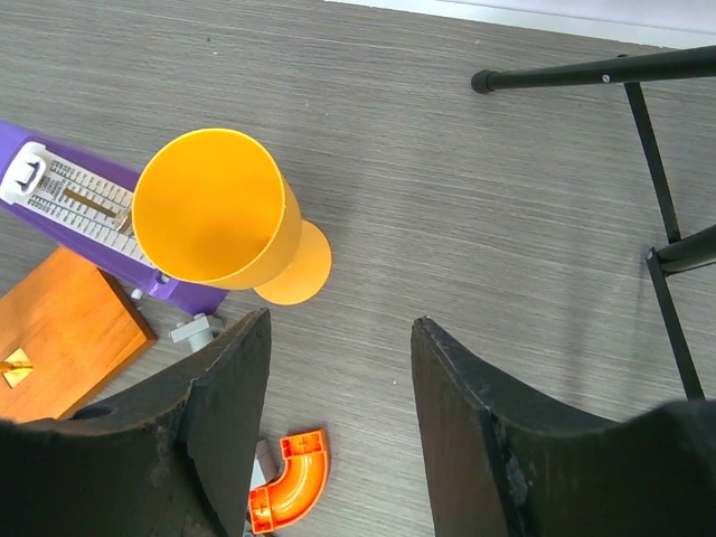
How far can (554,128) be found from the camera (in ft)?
1.331

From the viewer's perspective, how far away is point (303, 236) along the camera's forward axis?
403mm

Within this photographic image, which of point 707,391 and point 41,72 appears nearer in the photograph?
point 707,391

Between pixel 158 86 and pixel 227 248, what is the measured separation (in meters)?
0.232

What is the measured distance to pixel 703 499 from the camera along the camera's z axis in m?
0.033

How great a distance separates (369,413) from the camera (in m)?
0.379

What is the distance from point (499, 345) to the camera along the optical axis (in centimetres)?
37.8

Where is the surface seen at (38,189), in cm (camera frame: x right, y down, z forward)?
(-16.3, -4.0, 24.0)

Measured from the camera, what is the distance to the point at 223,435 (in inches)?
3.69

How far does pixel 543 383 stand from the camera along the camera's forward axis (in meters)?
0.369

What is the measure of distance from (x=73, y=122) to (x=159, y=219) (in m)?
0.281

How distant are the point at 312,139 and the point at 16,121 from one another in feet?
1.006

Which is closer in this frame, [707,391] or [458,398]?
[458,398]

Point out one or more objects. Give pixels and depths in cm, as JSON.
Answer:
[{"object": "orange goblet", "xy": [216, 208], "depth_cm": 31.5}, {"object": "music stand legs", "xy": [651, 63], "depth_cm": 24.5}]

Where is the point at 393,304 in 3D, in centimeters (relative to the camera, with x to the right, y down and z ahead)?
(2.8, 2.9, 39.3)

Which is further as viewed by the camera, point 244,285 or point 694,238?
point 694,238

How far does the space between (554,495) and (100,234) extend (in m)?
0.294

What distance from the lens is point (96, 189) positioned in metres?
0.268
